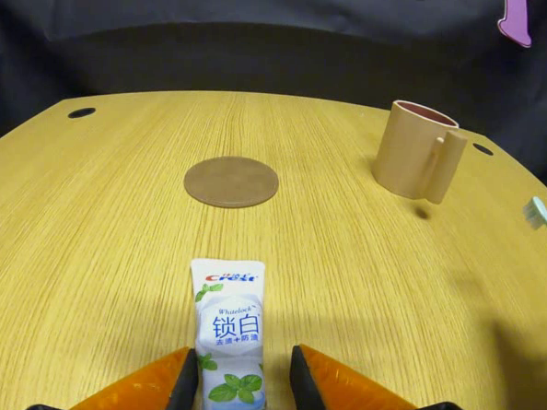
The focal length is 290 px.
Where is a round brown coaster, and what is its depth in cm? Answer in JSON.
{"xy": [227, 181], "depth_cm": 27.7}
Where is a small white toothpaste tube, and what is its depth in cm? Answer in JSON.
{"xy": [227, 280], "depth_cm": 17.8}
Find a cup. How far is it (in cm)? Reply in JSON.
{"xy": [420, 151], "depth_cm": 23.5}
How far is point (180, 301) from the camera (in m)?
0.179
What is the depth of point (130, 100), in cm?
47.4
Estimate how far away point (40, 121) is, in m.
0.414
